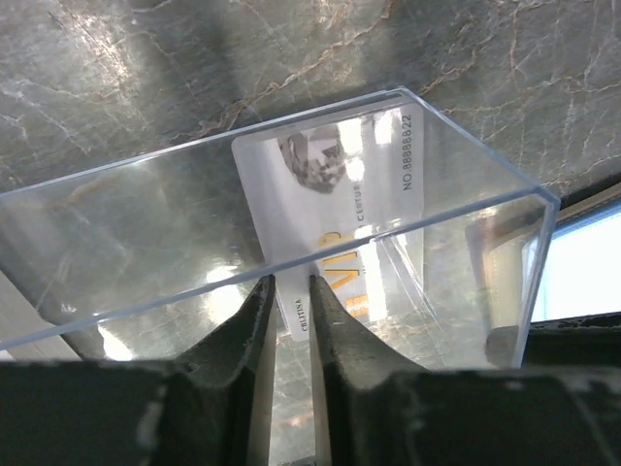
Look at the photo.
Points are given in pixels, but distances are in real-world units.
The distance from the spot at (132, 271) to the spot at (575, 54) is 15.9cm.
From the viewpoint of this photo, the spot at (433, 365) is 21.4cm away.
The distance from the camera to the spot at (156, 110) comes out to 11.3cm.
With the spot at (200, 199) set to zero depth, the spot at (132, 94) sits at -2.3cm.
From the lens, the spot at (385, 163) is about 12.9cm away.
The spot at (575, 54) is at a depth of 13.0cm.
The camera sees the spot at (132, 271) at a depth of 14.3cm.
